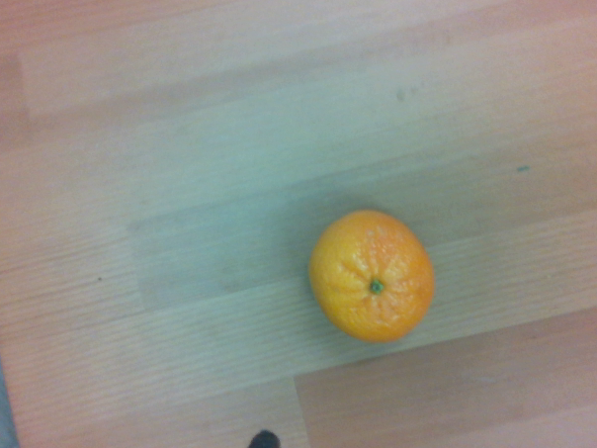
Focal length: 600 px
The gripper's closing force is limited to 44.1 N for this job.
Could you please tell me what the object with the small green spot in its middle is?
It looks like a tangerine or a similar small citrus fruit.

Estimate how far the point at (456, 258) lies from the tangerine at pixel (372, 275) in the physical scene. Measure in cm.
Around 5.0 cm.

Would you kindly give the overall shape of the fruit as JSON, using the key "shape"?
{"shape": "round"}

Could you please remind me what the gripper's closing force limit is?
The closing force is limited to 44.1 N for this job.

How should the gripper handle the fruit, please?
Please grip it gently around its sides, using light force so that the skin isn't bruised or torn.

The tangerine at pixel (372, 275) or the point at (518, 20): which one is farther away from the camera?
It would be the point at (518, 20).

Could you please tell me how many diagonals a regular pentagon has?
Five diagonals

